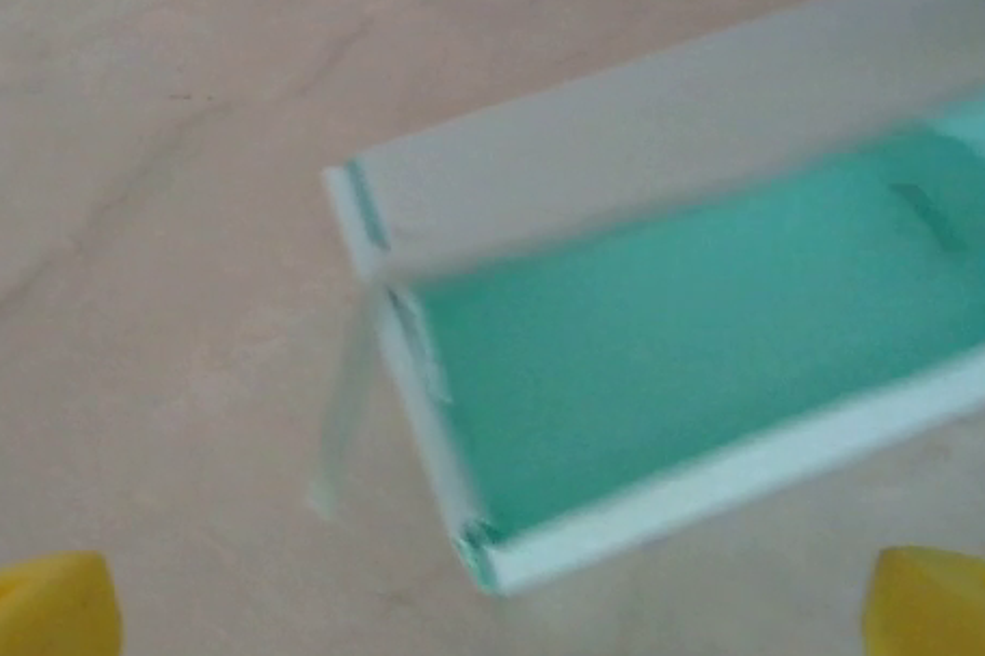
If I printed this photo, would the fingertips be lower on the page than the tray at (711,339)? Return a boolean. True.
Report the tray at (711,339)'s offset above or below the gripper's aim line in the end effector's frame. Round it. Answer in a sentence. Move 4 centimeters down.
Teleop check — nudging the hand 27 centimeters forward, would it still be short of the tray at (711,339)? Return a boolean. False
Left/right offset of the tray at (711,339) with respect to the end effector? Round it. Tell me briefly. 6 centimeters right, approximately.
